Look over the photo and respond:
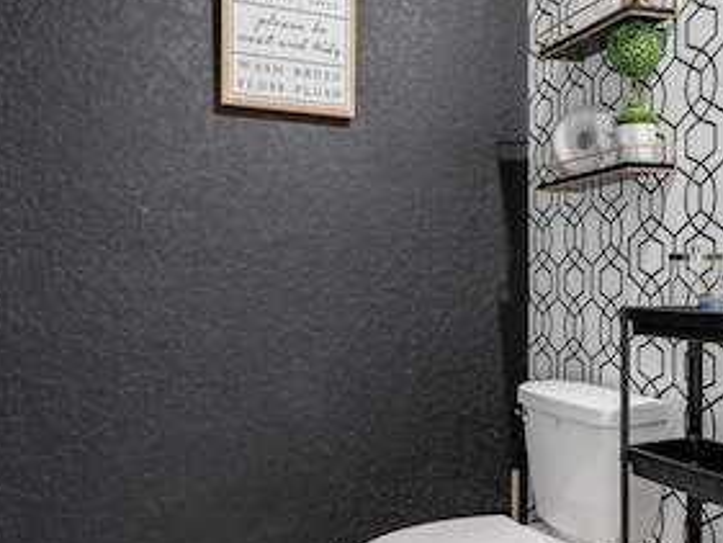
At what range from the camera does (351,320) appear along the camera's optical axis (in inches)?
89.7

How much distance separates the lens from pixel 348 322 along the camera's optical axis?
7.47 ft

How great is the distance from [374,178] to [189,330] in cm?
66

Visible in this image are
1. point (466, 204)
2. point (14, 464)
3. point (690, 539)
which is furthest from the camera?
point (466, 204)

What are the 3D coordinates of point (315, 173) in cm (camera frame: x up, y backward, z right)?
(27, -225, -12)

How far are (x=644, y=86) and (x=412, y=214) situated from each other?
77cm

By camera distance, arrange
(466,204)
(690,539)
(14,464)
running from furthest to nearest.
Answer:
1. (466,204)
2. (14,464)
3. (690,539)

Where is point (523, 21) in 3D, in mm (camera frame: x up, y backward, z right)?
(808, -2487, 532)

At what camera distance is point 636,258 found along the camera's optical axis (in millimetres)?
1941

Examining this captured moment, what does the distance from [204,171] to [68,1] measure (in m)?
0.50

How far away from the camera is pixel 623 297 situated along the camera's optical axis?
1.99 meters

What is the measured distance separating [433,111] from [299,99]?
41 centimetres

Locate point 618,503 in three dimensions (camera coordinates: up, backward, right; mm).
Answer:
(-557, -1787, 619)

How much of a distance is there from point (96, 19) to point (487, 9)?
3.68 ft

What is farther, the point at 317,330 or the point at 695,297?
the point at 317,330

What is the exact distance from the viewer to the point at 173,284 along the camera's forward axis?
2.13 m

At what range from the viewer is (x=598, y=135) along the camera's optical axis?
1.91 metres

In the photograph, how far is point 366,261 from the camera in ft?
7.53

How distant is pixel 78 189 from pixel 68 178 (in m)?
0.03

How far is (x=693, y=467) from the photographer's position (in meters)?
1.43

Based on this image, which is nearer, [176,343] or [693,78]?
[693,78]

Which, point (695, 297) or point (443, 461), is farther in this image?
point (443, 461)

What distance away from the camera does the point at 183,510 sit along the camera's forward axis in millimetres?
2134
